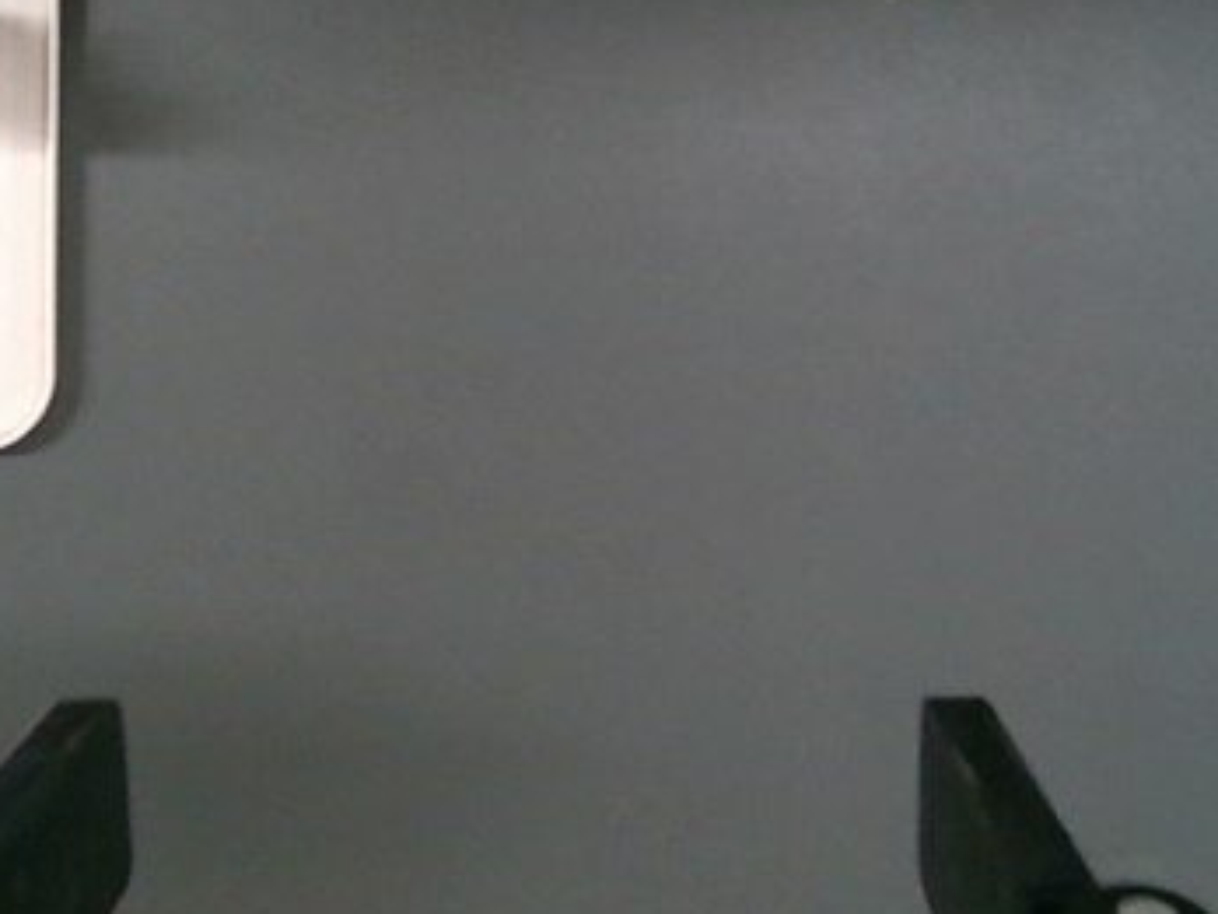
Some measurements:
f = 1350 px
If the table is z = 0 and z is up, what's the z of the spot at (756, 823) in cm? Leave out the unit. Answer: 0.0
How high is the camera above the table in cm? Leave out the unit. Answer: 59.3
